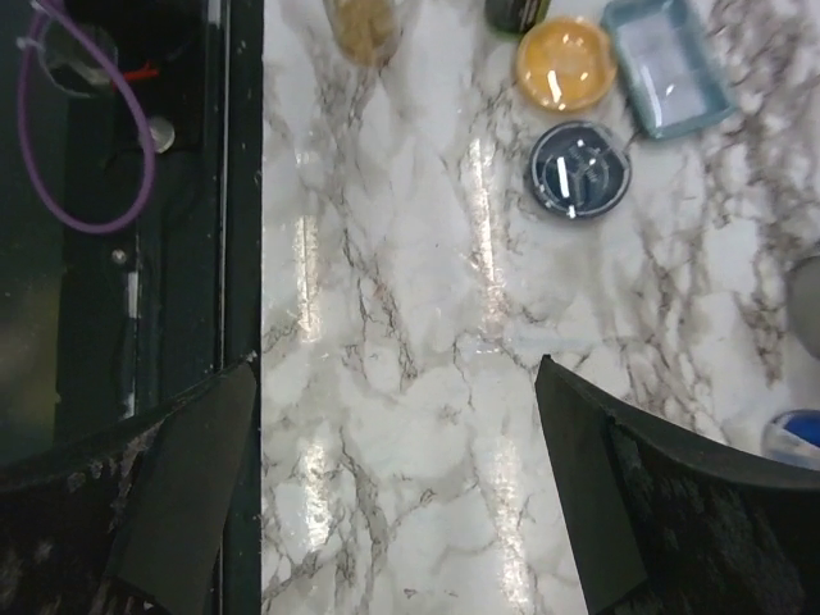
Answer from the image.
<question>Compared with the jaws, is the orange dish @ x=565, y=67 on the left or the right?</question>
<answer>right</answer>
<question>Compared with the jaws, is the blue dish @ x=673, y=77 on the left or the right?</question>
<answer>right</answer>
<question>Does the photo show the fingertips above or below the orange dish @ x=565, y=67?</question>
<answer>below</answer>
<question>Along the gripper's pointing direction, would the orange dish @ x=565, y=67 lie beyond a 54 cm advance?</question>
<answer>no</answer>
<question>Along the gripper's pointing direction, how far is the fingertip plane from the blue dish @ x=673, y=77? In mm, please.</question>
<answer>300 mm</answer>
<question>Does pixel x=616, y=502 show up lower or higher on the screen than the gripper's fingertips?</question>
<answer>lower</answer>
